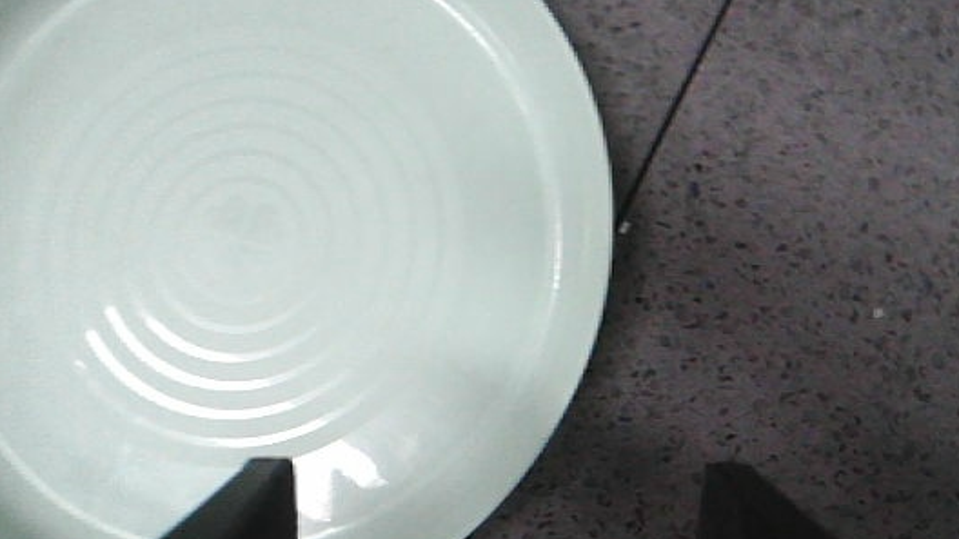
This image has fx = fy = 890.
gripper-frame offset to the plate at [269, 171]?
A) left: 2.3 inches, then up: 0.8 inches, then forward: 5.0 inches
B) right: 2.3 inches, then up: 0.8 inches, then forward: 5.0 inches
A
